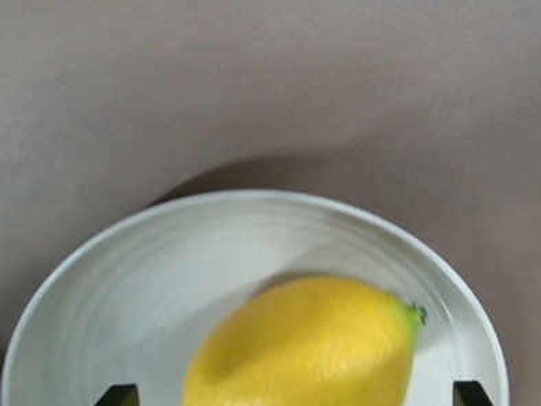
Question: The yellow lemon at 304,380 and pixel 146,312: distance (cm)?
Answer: 8.4 centimetres

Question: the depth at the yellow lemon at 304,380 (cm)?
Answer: 17.3 centimetres

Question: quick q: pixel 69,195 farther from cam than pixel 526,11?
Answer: yes

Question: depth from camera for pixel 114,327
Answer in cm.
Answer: 23.0 centimetres

